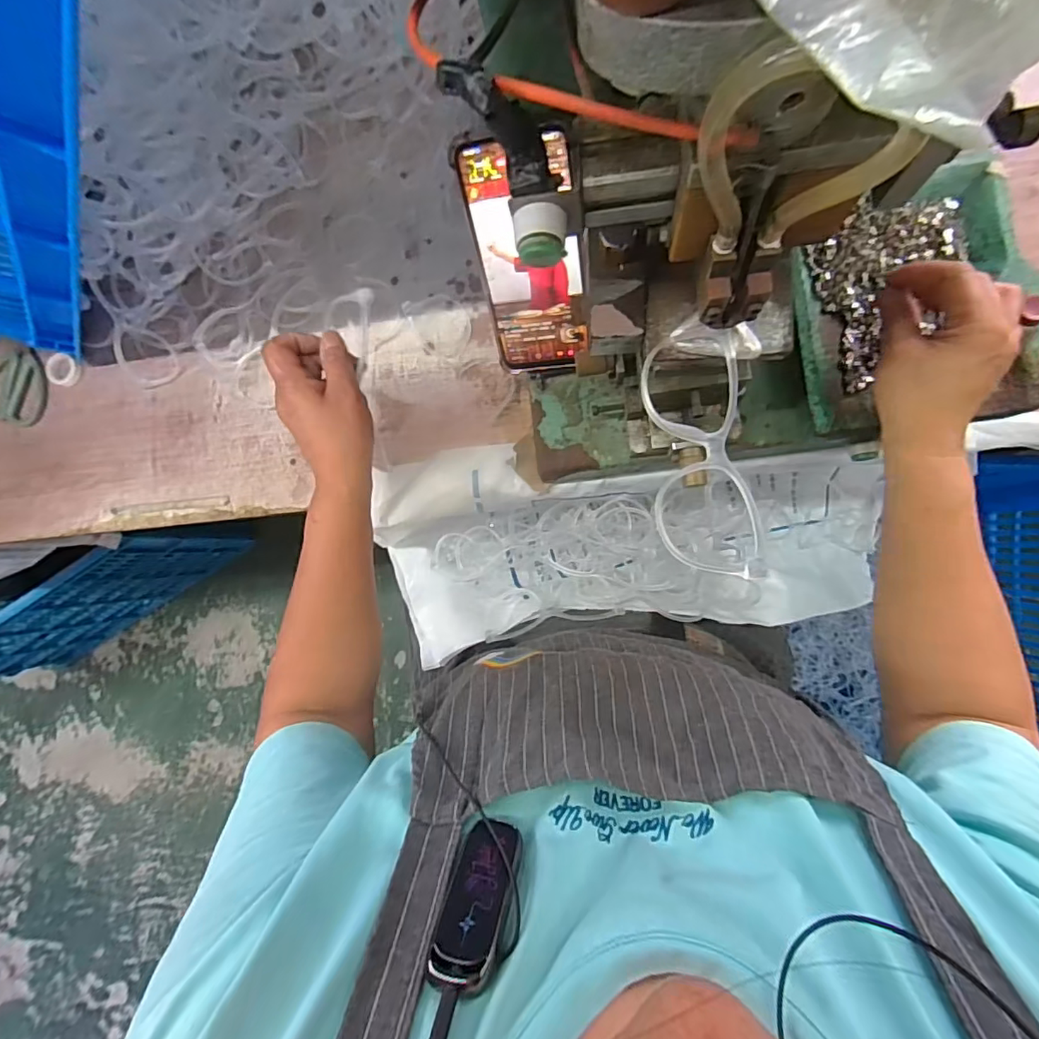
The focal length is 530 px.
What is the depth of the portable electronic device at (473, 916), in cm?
21.6
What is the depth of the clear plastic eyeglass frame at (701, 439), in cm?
27.9
